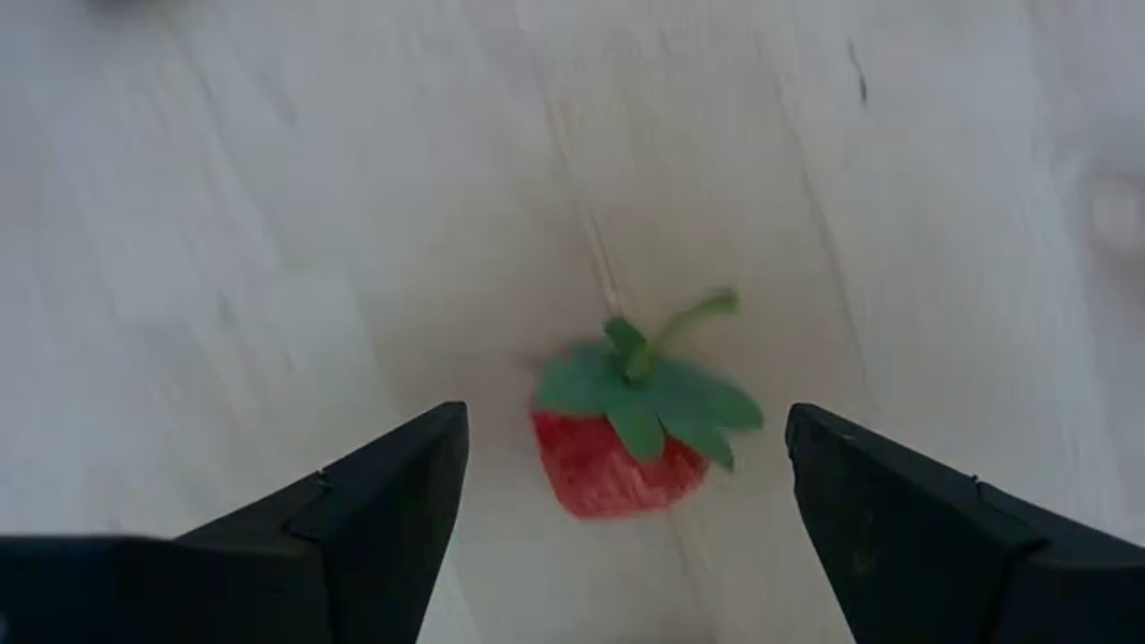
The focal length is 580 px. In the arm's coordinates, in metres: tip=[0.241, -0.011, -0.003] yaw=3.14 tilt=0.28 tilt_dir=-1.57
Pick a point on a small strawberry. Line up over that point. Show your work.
Small strawberry: at (634, 412)
Where the gripper would land: (631, 428)
Offset right in the picture: about 0.000 m
Offset up in the picture: about 0.006 m
Picture right, in the arm's axes = (cos(yaw), sin(yaw)) = (cos(3.14), sin(3.14)) = (-1.000, 0.002)
Picture up, in the arm's axes = (-sin(yaw), cos(yaw)) = (-0.002, -1.000)
Move = offset right * picture right + offset up * picture up = 0.000 * (-1.000, 0.002) + 0.006 * (-0.002, -1.000) = (0.000, -0.006) m
New position = tip + move = (0.241, -0.011) + (0.000, -0.006) = (0.241, -0.017) m
Distance to move = sqrt(0.000^2 + (-0.006)^2) = 0.006 m
Lined up before moving (within 0.02 m)? 0.006 < 0.02, so yes
